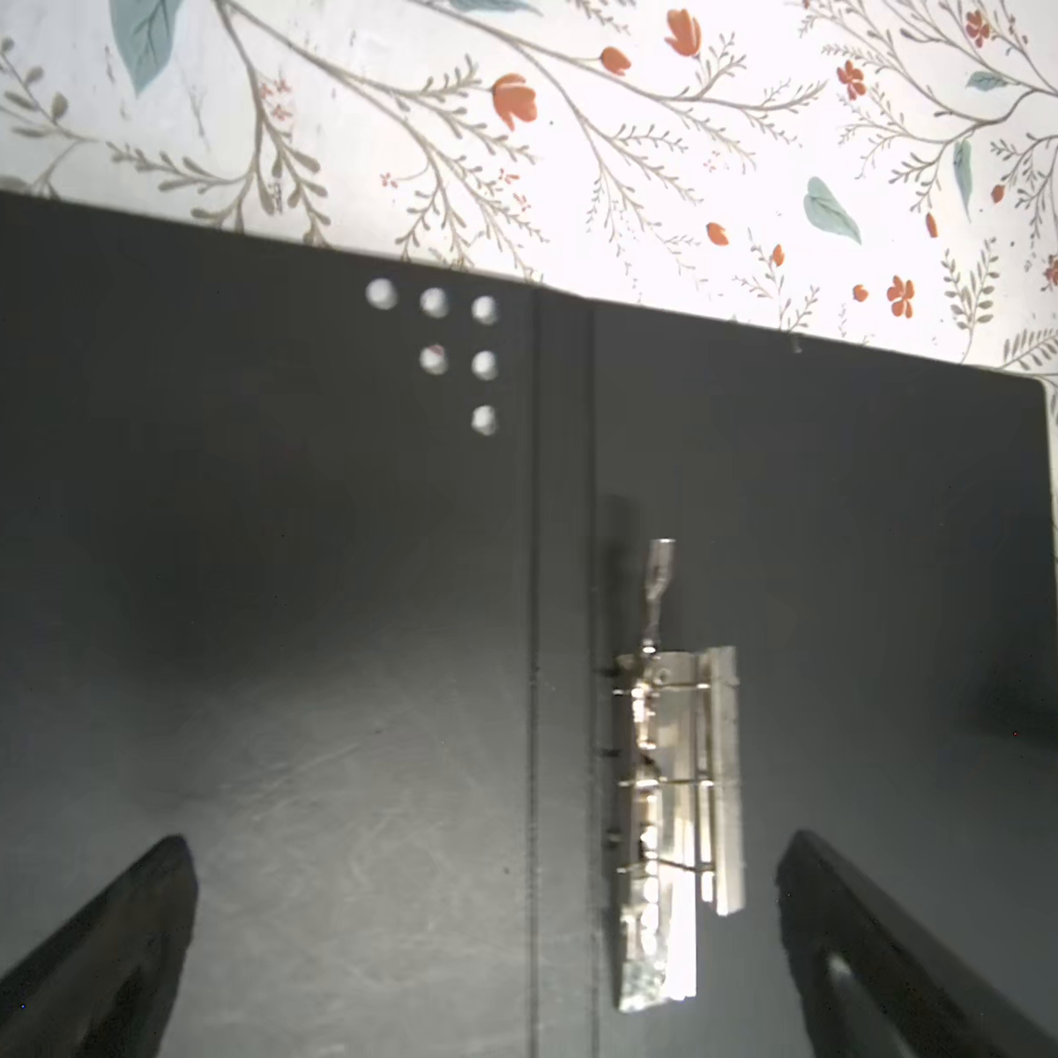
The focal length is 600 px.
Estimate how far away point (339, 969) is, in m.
0.15
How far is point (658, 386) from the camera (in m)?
0.19
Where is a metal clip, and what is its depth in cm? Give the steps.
Position in the image: (681, 843)
Edge pixels: (624, 775), (738, 773)
Apparent span = sqrt((738 - 624)**2 + (775 - 773)**2) = 114 px
Real span ~ 3.6 cm
Distance = focal length * real span / apparent span = 600 * 3.6 / 114 = 18.9 cm
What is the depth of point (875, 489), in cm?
22.7
